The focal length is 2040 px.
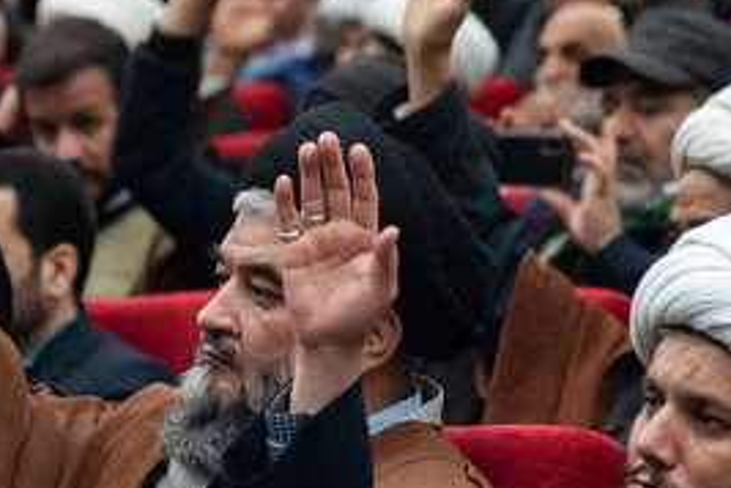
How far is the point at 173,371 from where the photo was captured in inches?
133

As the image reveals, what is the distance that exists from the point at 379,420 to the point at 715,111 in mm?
1137

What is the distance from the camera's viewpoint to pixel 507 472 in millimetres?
2591

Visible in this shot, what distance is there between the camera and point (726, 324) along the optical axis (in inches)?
84.4

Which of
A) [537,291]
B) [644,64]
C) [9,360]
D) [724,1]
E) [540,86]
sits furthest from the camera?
[724,1]

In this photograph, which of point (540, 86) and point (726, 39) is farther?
point (540, 86)

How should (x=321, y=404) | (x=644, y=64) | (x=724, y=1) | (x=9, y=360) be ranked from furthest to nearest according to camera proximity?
1. (x=724, y=1)
2. (x=644, y=64)
3. (x=9, y=360)
4. (x=321, y=404)

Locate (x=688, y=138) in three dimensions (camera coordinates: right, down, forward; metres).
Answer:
(0.53, -0.17, 3.45)

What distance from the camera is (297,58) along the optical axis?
6.58 meters

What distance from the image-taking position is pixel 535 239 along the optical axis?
13.4ft

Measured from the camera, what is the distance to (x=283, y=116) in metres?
6.18

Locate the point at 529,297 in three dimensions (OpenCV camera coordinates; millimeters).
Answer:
(260, 85, 3273)

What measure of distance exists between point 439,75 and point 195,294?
1.96 feet

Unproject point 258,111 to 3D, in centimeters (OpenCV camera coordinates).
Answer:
(-32, -39, 605)

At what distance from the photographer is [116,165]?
3.98 meters

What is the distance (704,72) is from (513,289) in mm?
1119

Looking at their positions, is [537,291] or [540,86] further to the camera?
[540,86]

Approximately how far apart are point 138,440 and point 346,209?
2.44 ft

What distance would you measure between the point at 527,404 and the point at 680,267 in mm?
1100

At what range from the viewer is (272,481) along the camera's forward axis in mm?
2016

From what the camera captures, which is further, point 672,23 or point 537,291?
point 672,23

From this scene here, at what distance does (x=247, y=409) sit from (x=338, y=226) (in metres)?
0.51

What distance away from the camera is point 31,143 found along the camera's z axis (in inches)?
186
